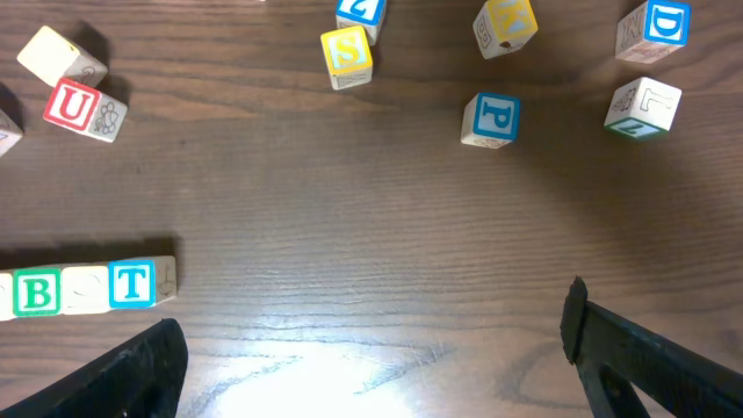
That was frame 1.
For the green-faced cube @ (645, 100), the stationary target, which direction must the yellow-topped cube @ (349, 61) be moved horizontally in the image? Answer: Right.
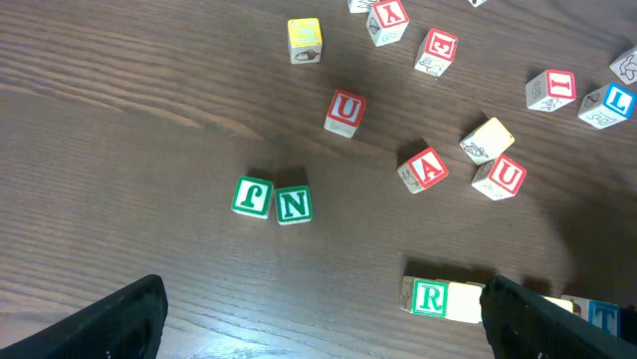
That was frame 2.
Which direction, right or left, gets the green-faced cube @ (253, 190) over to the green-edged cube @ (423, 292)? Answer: Right.
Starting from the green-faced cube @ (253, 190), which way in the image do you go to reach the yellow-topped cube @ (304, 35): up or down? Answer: Up.
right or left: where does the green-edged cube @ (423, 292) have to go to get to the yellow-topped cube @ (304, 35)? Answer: Left.
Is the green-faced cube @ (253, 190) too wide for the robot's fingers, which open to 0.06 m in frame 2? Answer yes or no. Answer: No.
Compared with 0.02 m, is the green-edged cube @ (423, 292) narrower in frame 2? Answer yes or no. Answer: No.
